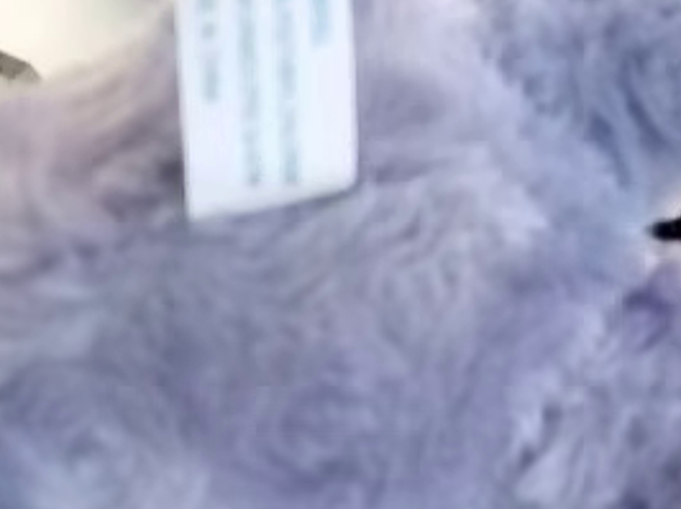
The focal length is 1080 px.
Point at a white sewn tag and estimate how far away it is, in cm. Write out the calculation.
Location: (264, 26)
Endpoints: (179, 89), (353, 79)
Size in the image = √((353 − 179)² + (89 − 79)²) = 174 px
Physical size ≈ 1.8 cm
Distance from the camera = focal length × physical size ÷ size in the image = 1080 × 1.8 ÷ 174 = 11.2 cm
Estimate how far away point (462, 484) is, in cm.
10.7
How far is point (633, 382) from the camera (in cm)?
10.6
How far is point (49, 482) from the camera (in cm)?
11.1
